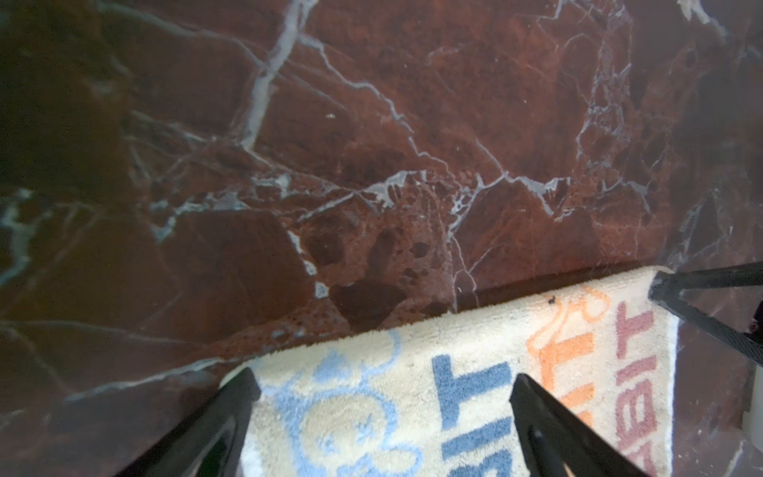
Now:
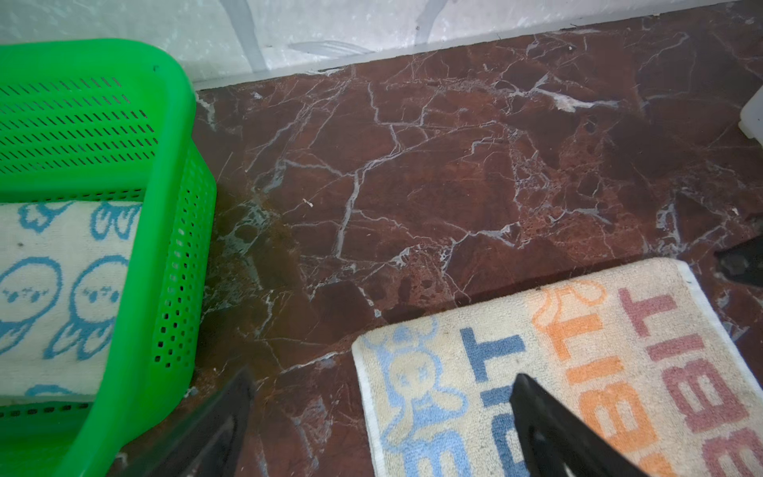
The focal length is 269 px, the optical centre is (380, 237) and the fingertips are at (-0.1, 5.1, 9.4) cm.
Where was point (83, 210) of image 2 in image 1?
out of view
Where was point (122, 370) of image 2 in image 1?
out of view
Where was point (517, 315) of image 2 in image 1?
[512, 336]
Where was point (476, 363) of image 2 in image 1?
[448, 409]
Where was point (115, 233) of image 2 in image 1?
out of view
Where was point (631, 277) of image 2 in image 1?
[633, 289]
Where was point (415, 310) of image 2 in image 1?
[389, 296]
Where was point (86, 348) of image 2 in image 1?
out of view
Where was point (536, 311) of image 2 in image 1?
[536, 331]
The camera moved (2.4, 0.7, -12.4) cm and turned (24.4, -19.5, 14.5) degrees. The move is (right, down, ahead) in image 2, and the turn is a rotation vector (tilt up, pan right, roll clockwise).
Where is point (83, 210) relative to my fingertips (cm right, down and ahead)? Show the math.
Same point in image 1: out of view, so can't triangulate
Depth ≈ 19.8 cm
Right of the camera ≈ -22.0 cm
Down from the camera ≈ -1.9 cm
Offset = (right, down, depth) − fingertips = (-22.0, -1.9, 19.8) − (-0.1, 5.1, 9.4) = (-21.9, -7.0, 10.4) cm
Between the fingers? no
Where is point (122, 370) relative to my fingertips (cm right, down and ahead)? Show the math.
Same point in image 1: out of view, so can't triangulate
Depth ≈ 11.1 cm
Right of the camera ≈ -10.7 cm
Down from the camera ≈ 5.2 cm
Offset = (right, down, depth) − fingertips = (-10.7, 5.2, 11.1) − (-0.1, 5.1, 9.4) = (-10.6, 0.1, 1.7) cm
Between the fingers? no
